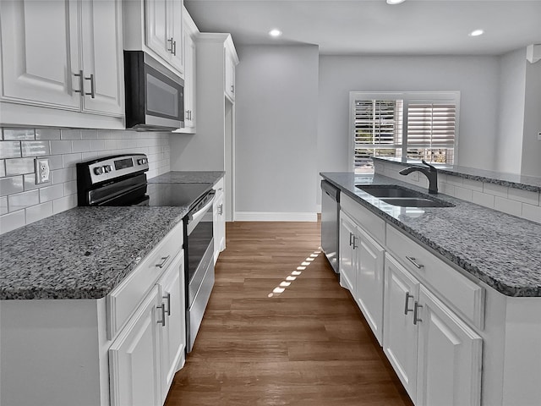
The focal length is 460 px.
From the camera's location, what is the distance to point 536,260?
133 centimetres

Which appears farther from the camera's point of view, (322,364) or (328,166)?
(328,166)

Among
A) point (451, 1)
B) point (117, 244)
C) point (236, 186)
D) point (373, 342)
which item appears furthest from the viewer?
point (236, 186)

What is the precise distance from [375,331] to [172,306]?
3.55 feet

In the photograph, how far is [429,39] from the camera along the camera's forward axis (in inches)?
241

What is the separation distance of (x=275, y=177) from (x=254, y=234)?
1.23 meters

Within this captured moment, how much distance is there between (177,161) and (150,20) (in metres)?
2.51

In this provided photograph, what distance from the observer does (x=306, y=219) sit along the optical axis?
6.59m

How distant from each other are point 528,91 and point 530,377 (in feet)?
22.2

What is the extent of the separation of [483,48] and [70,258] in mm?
7013

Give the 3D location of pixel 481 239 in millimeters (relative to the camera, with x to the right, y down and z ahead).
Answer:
(721, 126, 1590)

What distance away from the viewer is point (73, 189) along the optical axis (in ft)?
7.41

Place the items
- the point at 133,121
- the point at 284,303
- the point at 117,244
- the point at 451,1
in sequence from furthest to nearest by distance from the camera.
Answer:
the point at 451,1
the point at 284,303
the point at 133,121
the point at 117,244

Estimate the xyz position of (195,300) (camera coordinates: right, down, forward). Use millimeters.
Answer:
(-405, 529, 2520)

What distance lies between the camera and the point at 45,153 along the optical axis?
199cm

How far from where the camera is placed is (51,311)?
1092 millimetres

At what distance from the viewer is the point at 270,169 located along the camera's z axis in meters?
6.57

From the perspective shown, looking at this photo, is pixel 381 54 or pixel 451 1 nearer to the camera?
pixel 451 1

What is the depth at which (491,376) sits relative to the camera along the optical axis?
123cm

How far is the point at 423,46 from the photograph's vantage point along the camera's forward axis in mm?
6605

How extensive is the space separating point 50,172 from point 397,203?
209 centimetres

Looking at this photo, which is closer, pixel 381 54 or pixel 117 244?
pixel 117 244

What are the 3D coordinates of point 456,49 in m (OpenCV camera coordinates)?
(2.73, -2.25, 6.82)
